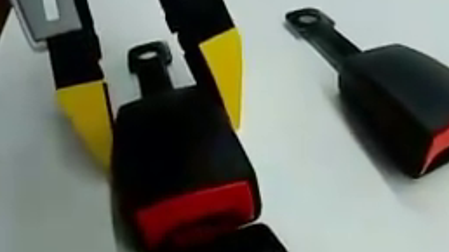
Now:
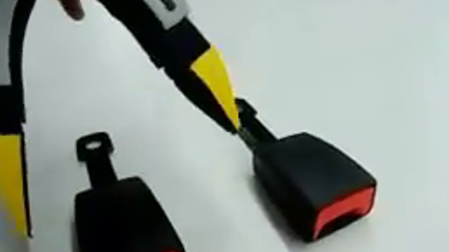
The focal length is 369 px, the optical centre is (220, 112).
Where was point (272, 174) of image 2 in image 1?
[368, 93]
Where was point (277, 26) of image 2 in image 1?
out of view
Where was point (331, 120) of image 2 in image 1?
[417, 35]
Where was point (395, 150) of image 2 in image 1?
out of view
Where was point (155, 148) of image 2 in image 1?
hidden
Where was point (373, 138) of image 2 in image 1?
out of view
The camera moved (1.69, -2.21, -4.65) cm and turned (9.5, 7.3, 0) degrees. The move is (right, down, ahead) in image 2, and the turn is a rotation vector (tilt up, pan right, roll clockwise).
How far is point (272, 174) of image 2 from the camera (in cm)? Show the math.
Same point in image 1: (368, 93)
Lens distortion: too large to triangulate
Depth ≈ 22.4 cm
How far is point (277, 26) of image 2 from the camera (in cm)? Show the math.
Same point in image 1: out of view, so can't triangulate
Depth ≈ 50.0 cm
